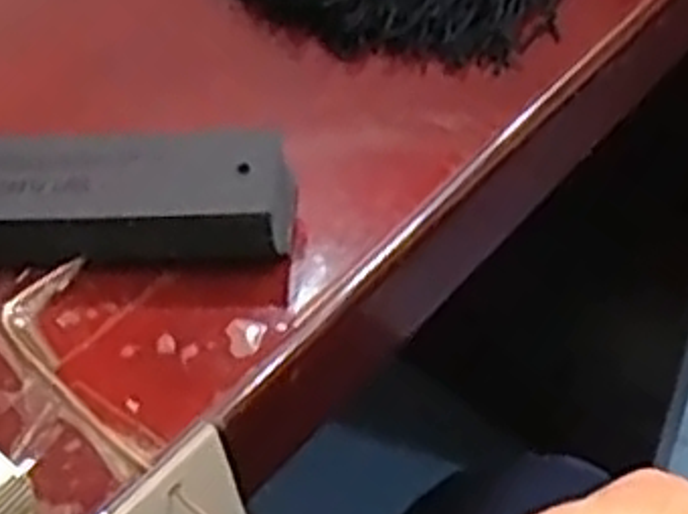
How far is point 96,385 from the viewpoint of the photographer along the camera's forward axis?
12.32 inches

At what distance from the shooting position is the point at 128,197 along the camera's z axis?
1.062ft

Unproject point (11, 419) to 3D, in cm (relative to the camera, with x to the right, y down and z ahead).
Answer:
(-8.4, 4.1, 30.7)

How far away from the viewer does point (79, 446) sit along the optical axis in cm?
30.1

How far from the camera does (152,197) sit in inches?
12.72

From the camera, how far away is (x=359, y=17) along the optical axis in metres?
0.38

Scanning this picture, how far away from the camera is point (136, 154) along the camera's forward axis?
33.4cm

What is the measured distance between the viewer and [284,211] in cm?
32.1

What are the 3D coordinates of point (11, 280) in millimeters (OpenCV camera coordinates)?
(-93, 6, 335)

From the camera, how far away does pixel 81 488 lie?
292mm

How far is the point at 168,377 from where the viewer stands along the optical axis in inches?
12.29

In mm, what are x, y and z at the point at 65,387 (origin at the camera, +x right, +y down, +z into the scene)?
(-72, 34, 312)
